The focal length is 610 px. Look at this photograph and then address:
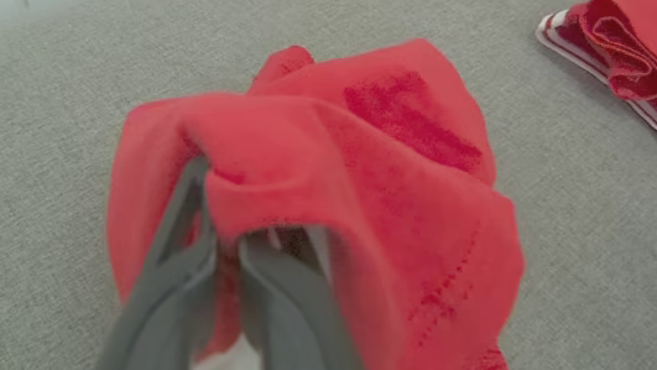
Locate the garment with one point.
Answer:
[408, 177]

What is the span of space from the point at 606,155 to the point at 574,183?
1.36 inches

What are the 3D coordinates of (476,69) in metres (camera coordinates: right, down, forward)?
(0.087, -0.069, 0.376)

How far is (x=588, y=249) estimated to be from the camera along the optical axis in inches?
12.57

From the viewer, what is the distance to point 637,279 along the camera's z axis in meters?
0.319

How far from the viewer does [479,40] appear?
39.5 centimetres

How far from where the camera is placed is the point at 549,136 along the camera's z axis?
0.356 meters

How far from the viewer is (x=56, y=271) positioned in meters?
0.243

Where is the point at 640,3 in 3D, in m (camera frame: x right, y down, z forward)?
(0.186, -0.111, 0.388)

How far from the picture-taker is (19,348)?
222mm

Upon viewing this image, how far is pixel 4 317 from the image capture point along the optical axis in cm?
22.8

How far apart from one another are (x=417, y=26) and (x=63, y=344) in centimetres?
27.9

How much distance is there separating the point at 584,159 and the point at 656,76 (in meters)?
0.063

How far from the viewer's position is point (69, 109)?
0.297 meters

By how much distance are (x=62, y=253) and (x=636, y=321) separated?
25.8 centimetres
